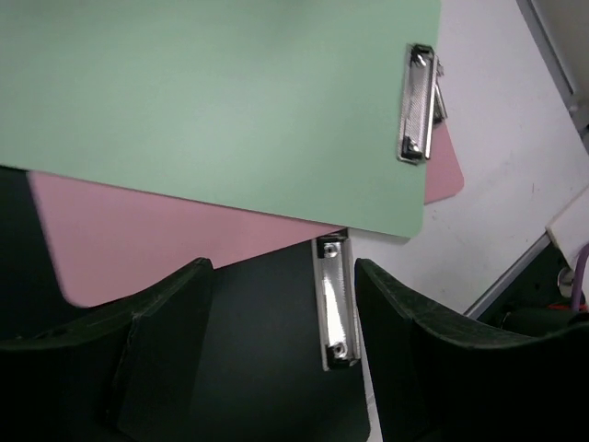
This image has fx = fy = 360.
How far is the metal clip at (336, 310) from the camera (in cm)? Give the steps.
Actual size ≈ 9.6 cm
Endpoints: (330, 234), (342, 366)
Size in pixels = √((342 - 330)² + (366 - 234)²) = 133 px
Depth = focal length × actual size / size in pixels = 360 × 9.6 / 133 = 26.0 cm
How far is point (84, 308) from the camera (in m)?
0.20
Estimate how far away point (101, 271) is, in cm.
20.8
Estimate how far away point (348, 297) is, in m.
0.27
